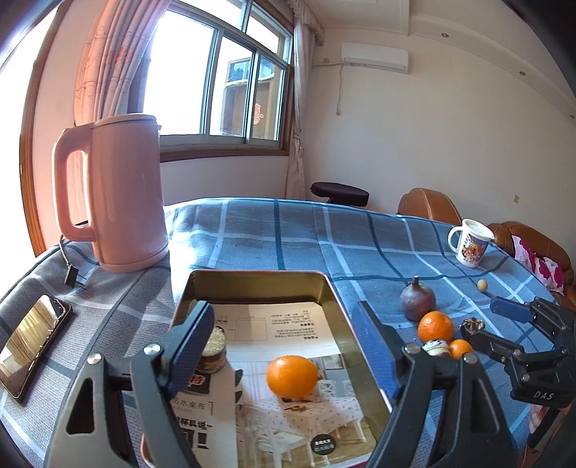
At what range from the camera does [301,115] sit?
2.14m

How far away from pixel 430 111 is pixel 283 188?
6.573 ft

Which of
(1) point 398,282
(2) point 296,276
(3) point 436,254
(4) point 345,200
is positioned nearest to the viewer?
(2) point 296,276

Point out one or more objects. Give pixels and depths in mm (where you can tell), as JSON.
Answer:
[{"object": "small jar", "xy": [214, 351], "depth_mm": 152}, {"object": "phone", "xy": [32, 342]}, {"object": "gold-lined tin box", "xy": [333, 288]}, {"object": "pink kettle", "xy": [122, 202], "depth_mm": 247}]

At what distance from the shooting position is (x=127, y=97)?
2.132 feet

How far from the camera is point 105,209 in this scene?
23.4 cm

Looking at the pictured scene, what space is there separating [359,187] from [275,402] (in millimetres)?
2585

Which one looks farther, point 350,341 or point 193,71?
point 193,71

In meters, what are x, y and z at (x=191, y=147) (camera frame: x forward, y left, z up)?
(1.183, 0.559, 0.612)

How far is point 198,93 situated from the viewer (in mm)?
1123

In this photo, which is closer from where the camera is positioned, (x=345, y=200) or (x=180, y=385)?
(x=180, y=385)

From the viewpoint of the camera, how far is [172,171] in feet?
3.54

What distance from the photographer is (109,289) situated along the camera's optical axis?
22.5 centimetres

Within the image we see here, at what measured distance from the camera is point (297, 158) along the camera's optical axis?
7.650ft

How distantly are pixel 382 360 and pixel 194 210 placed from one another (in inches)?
16.43

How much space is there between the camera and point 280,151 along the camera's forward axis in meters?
2.17

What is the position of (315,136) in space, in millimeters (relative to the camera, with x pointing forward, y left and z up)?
(2398, -411, 1321)

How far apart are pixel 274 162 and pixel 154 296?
2094 millimetres
